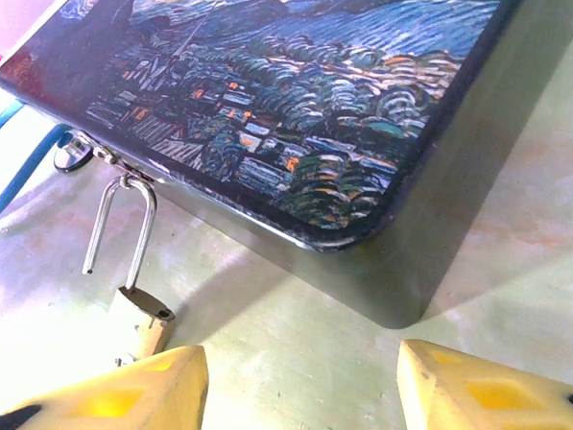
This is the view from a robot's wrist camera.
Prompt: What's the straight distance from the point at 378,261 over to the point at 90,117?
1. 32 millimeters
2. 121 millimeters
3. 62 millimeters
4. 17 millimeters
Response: 2.

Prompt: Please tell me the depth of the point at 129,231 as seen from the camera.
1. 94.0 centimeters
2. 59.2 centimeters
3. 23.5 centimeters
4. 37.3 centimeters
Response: 3.

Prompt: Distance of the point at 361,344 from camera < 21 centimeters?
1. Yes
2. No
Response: 1.

